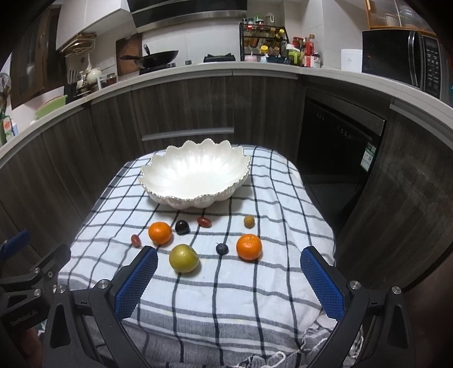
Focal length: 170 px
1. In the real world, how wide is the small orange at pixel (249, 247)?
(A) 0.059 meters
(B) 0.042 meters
B
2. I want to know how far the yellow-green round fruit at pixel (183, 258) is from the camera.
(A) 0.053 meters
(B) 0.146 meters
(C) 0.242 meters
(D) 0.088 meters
C
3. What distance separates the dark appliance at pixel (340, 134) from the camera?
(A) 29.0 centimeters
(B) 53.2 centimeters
B
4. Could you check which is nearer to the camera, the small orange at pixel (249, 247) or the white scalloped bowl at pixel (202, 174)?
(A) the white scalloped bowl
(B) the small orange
B
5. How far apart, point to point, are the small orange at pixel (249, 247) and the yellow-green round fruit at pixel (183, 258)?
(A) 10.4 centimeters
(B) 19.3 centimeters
A
